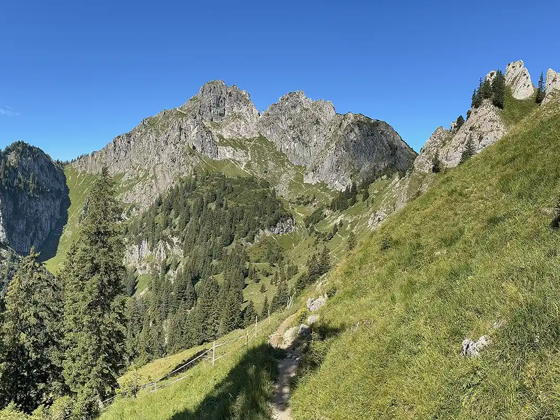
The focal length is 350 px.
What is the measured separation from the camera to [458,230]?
640 inches

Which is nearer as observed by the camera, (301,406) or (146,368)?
(301,406)

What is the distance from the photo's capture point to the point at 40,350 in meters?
32.8

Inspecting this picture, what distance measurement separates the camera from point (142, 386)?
35.9 metres

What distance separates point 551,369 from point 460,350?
281 cm

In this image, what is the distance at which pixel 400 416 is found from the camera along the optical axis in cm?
823

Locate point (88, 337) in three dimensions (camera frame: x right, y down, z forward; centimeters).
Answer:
(-1293, 854, 2234)

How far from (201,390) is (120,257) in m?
11.9

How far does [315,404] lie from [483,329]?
16.1 feet

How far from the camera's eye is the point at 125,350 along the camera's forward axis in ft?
86.6

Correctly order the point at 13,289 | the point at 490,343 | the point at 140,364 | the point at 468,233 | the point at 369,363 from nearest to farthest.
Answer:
the point at 490,343, the point at 369,363, the point at 468,233, the point at 13,289, the point at 140,364

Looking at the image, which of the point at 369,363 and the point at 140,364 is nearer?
the point at 369,363

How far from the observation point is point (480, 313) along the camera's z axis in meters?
9.78

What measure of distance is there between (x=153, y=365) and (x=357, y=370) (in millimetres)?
67840

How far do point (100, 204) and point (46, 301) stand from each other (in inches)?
713

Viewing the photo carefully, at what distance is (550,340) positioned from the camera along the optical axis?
7.10 metres

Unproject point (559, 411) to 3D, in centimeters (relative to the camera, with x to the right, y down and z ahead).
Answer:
(356, 262, 538)

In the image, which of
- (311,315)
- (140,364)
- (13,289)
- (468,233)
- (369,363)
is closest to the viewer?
(369,363)

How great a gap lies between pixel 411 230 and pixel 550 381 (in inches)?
515

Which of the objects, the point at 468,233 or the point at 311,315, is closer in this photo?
the point at 468,233

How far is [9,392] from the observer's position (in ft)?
94.3

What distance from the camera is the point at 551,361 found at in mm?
6426

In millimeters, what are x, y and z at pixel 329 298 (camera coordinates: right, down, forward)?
(2326, 4512, 19016)
